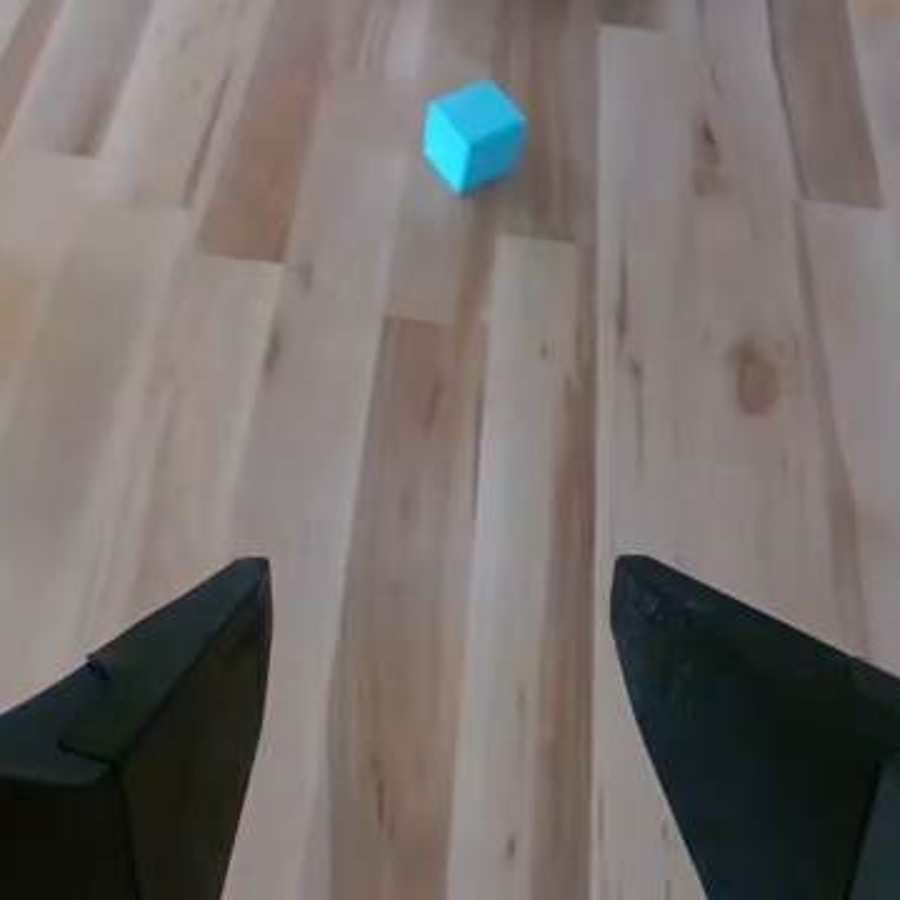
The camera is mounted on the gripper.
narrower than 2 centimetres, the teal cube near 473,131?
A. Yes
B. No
B. No
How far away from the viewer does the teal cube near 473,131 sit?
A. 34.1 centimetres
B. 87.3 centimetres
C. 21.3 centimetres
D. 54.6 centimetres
A. 34.1 centimetres
